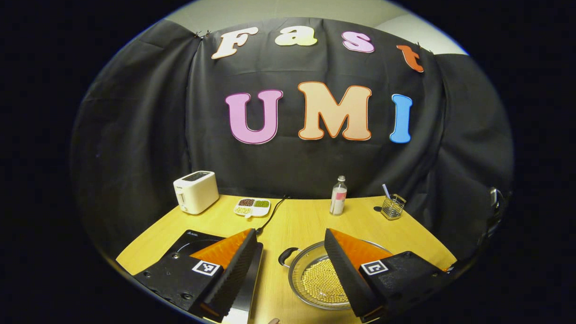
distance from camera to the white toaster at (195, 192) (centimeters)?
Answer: Around 52.7 cm.
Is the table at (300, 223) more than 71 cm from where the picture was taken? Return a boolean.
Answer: False
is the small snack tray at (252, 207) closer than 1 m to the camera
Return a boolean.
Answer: True
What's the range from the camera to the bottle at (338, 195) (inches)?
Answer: Around 21.5 in.
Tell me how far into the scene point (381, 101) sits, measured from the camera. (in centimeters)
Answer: Around 56.5 cm.
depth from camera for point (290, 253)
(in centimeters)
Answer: Around 28.8 cm.
